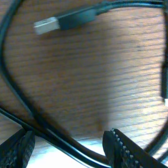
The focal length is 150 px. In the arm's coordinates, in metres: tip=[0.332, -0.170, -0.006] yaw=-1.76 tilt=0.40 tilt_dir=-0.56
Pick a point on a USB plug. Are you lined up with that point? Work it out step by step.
USB plug: pixel (47, 25)
Where the gripper would land: (66, 133)
Offset right in the image ≈ -0.012 m
Offset up in the image ≈ 0.069 m
Image right, in the arm's axes = (cos(yaw), sin(yaw)) = (cos(-1.76), sin(-1.76)) = (-0.188, -0.982)
Image up, in the arm's axes = (-sin(yaw), cos(yaw)) = (0.982, -0.188)
Move = offset right · image right + offset up · image up = -0.012 · (-0.188, -0.982) + 0.069 · (0.982, -0.188) = (0.070, -0.001) m
New position = tip + move = (0.332, -0.170) + (0.070, -0.001) = (0.402, -0.171) m
Distance to move = √(0.070² + (-0.001)²) = 0.070 m
Lined up (within 0.02 m)? 0.070 ≥ 0.02, so no
